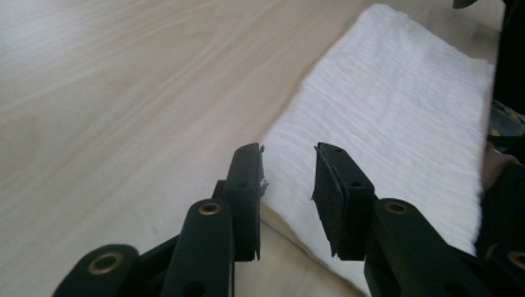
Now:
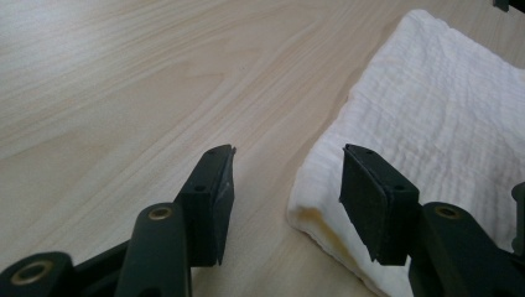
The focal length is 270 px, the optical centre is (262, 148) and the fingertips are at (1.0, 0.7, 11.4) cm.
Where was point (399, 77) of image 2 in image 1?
[350, 67]
